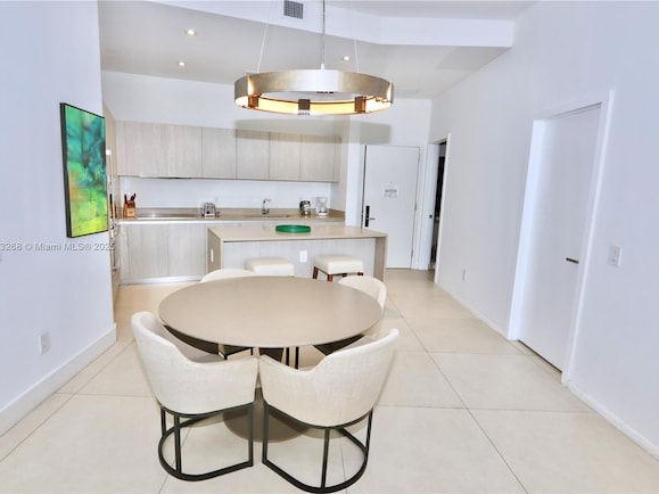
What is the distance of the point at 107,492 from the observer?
1.79 m

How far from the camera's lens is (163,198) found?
18.4 feet

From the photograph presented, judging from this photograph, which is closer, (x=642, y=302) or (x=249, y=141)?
(x=642, y=302)

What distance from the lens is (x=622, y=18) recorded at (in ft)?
8.19

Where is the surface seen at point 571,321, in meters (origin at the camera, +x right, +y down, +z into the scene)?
(1.77, 0.55, 2.87)

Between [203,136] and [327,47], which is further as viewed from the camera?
[203,136]

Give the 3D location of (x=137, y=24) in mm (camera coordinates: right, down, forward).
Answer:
(-1700, -1969, 3512)

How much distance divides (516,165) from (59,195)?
12.2 feet

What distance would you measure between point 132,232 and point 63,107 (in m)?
2.60

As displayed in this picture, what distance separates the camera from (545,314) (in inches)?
131

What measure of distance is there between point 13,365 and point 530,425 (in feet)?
10.0

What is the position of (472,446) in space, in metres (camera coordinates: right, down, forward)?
(0.80, 1.12, 2.20)

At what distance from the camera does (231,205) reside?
19.6ft

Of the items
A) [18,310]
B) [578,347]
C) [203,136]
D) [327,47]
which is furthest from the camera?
[203,136]

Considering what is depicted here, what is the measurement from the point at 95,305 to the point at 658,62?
4.08 meters

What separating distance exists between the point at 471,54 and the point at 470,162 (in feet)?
3.85

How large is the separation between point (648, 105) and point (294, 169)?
438 cm

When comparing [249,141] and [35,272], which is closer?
[35,272]

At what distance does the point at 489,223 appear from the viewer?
4178 mm

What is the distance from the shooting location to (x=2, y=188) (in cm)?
212

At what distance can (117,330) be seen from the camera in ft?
11.9

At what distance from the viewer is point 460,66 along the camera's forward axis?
440 centimetres

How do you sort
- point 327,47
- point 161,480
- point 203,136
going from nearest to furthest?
point 161,480
point 327,47
point 203,136
